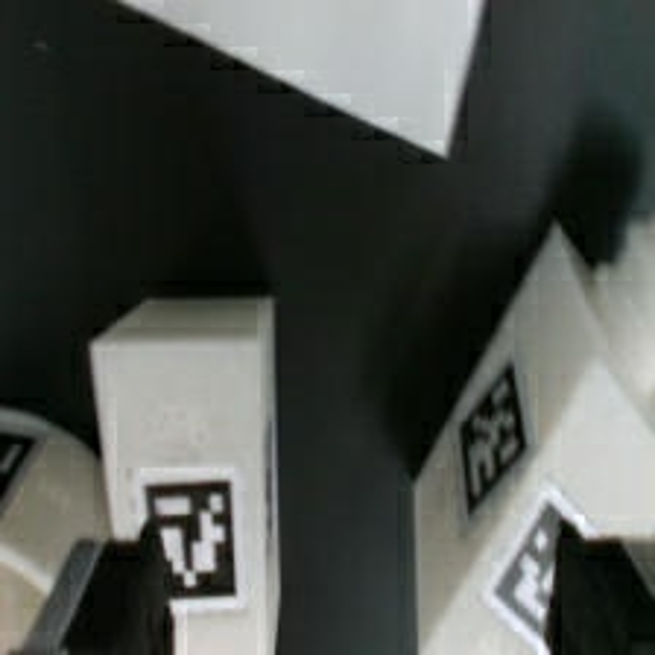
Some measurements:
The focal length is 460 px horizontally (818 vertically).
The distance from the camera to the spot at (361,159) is 5in.
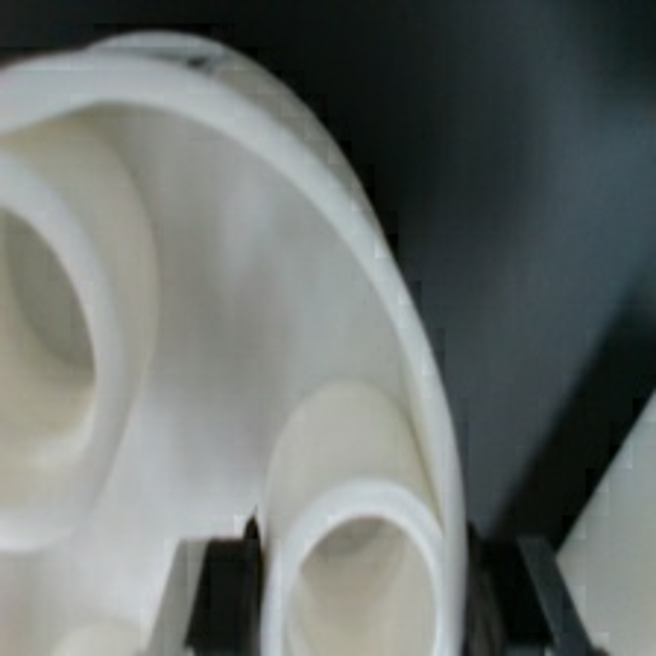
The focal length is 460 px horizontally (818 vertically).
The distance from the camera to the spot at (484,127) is 4in.
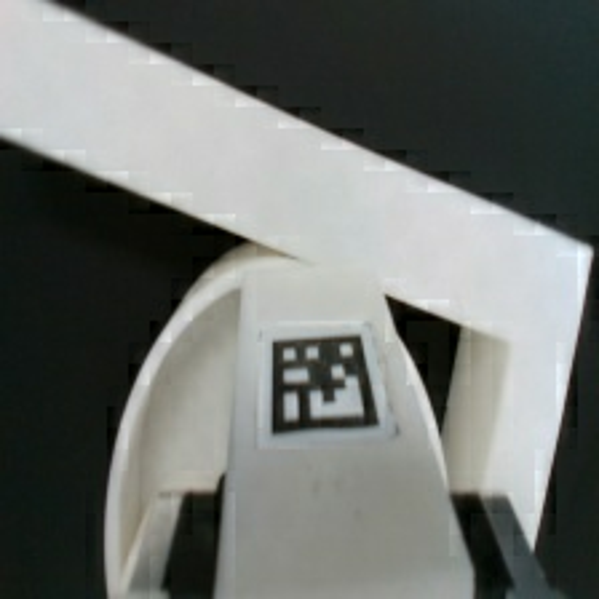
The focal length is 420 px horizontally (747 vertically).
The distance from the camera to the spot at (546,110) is 6in.
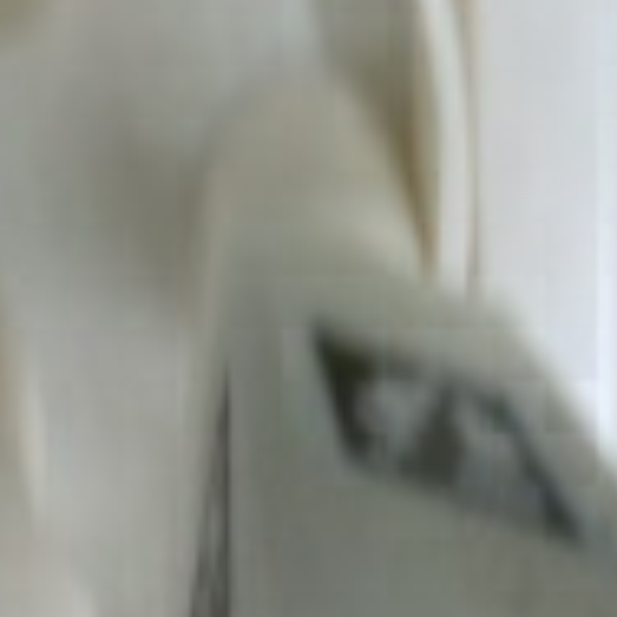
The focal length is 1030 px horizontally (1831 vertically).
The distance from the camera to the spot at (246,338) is 4in.
